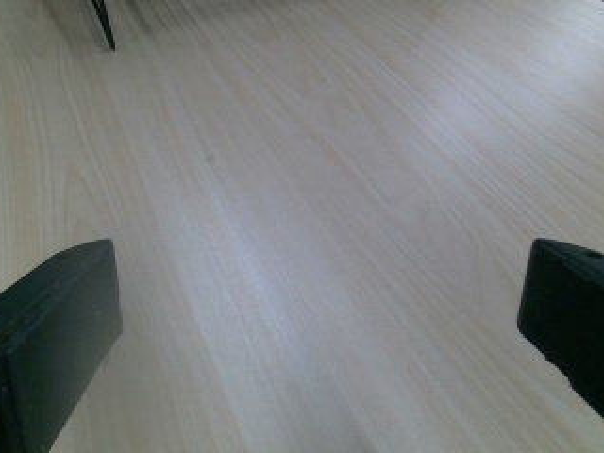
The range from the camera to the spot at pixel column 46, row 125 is 0.262 m.
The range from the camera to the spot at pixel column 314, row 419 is 0.164 m.
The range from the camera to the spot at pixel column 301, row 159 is 0.257 m.
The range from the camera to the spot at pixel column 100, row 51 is 0.322 m.
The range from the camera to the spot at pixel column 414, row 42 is 0.358 m.
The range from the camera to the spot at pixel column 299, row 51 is 0.337 m.
